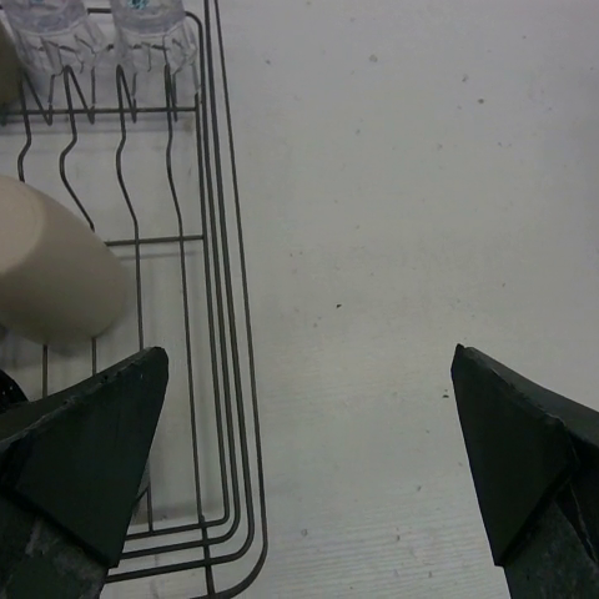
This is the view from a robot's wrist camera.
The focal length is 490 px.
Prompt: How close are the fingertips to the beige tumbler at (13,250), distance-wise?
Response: 163mm

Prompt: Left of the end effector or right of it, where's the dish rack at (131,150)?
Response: left

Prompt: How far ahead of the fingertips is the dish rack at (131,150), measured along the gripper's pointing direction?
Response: 262mm

